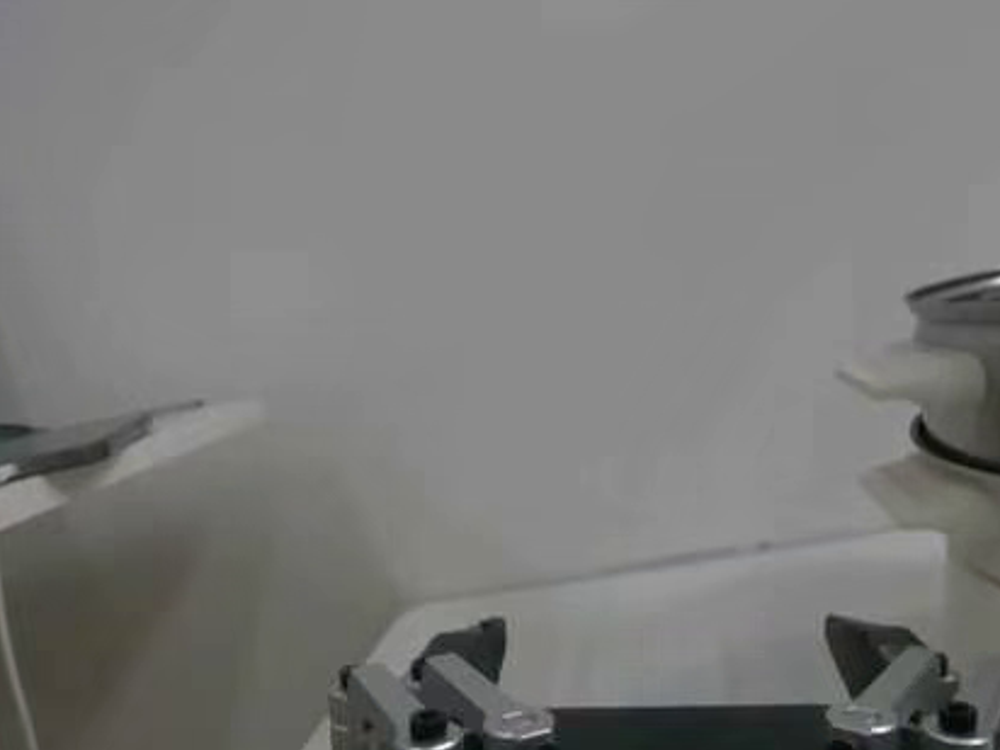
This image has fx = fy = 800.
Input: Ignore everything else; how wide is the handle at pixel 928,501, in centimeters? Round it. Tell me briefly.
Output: To grasp the handle at pixel 928,501, the gripper must open about 3 cm.
